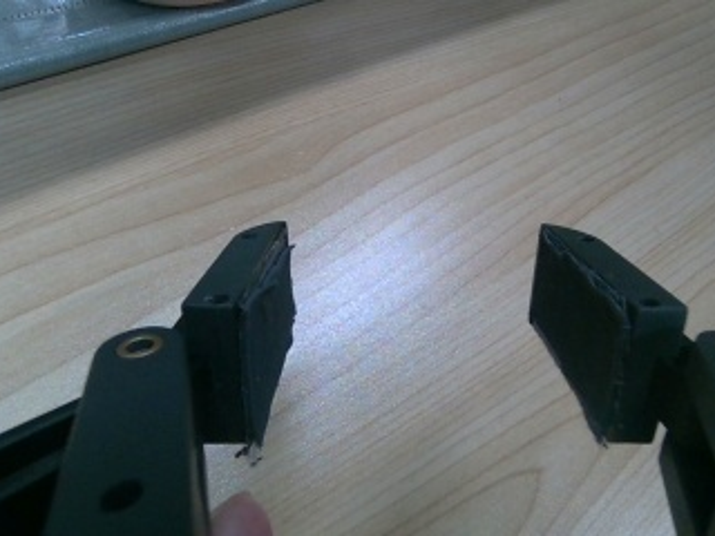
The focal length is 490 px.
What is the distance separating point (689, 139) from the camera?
0.701 ft

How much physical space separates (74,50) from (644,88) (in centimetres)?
24.3

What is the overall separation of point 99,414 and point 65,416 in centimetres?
1.5

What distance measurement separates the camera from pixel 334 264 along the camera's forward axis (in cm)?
15.8

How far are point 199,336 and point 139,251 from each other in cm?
8.4

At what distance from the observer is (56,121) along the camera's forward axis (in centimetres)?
16.7

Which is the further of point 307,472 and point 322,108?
point 322,108

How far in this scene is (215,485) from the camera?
0.120 m

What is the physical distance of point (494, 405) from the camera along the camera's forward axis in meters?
0.144

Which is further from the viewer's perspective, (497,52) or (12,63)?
(497,52)

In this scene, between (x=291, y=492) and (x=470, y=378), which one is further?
(x=470, y=378)

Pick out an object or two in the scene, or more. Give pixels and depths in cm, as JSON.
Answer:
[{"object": "bare wooden counter", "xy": [468, 144], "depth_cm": 19.1}]

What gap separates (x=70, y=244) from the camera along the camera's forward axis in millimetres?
148

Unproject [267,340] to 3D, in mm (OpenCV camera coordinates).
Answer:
(-17, 14, 91)

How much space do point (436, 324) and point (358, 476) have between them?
51 millimetres

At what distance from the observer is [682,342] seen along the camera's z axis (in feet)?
0.240

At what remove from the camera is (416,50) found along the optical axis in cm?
21.1

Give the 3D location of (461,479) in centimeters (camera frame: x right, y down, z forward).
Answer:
(2.9, 5.9, 13.3)
